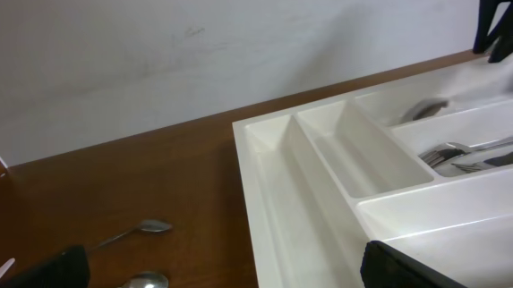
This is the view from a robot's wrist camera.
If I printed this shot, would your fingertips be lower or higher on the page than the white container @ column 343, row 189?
lower
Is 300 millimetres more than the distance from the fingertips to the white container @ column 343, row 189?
yep
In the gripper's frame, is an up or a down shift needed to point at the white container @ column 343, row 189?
down
